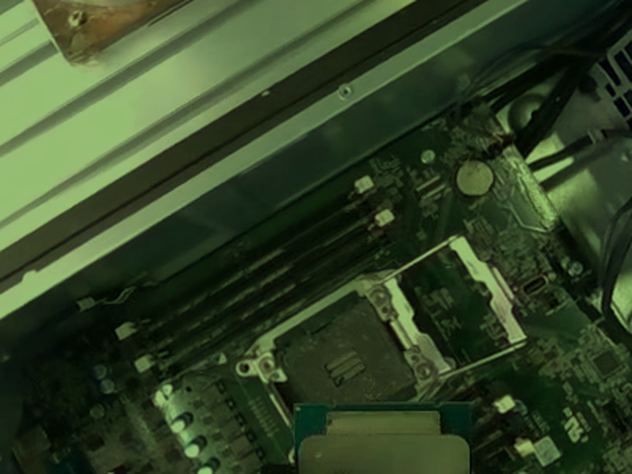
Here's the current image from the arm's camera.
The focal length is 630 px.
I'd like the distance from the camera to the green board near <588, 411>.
327 mm

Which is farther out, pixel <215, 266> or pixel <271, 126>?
Pixel <215, 266>

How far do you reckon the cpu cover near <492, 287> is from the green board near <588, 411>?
104 mm

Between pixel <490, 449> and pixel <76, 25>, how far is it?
335 mm

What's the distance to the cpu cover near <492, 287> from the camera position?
287 mm

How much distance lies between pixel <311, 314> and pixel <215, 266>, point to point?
59 mm

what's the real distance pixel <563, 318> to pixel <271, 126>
215 mm

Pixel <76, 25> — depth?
375 mm

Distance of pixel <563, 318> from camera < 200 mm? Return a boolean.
False

